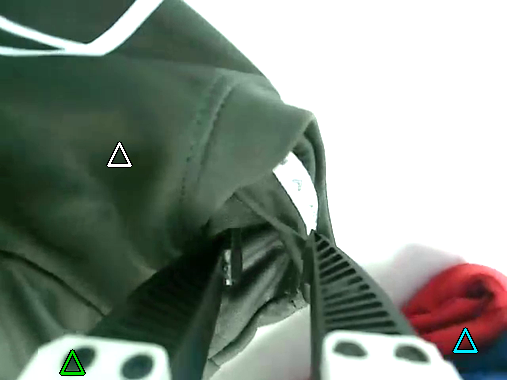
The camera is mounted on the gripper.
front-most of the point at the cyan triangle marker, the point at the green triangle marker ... The point at the green triangle marker
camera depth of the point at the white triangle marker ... 129 millimetres
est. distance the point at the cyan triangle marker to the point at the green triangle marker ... 121 millimetres
